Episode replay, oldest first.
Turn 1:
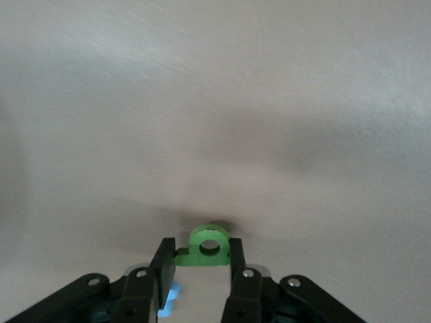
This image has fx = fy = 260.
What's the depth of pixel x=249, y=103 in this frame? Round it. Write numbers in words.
fourteen centimetres

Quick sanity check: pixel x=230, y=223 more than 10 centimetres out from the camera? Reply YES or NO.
YES

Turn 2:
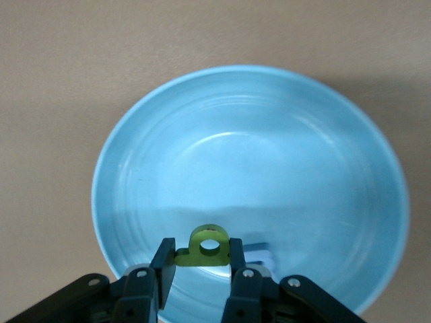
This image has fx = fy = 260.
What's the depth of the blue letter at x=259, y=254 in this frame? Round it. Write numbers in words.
nineteen centimetres

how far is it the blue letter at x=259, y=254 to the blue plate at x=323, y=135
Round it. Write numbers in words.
ten centimetres

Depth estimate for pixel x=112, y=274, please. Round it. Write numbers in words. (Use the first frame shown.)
eighteen centimetres

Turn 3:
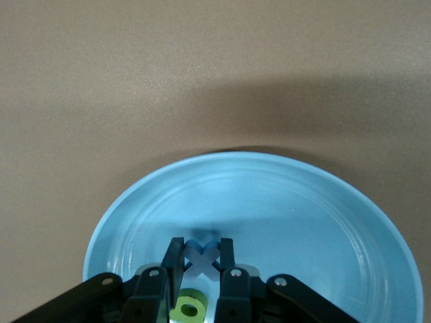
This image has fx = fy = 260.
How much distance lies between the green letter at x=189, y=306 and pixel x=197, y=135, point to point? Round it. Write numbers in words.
twelve centimetres

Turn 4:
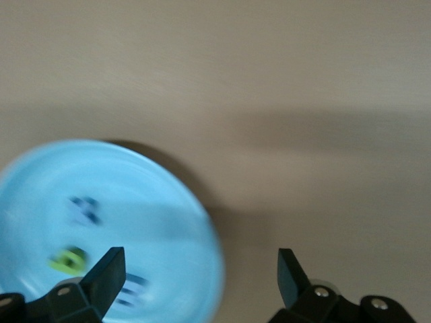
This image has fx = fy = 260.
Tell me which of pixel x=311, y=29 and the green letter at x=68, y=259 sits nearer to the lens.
pixel x=311, y=29

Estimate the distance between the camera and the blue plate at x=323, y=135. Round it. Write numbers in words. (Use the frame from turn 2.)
sixteen centimetres

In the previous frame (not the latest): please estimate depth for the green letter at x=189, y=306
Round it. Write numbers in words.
eighteen centimetres

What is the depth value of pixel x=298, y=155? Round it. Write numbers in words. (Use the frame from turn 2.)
seventeen centimetres

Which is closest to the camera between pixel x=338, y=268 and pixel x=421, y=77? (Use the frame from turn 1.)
pixel x=421, y=77

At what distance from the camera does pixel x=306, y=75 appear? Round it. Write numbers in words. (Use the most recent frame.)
nineteen centimetres

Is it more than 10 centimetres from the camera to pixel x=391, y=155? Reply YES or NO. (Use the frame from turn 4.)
YES

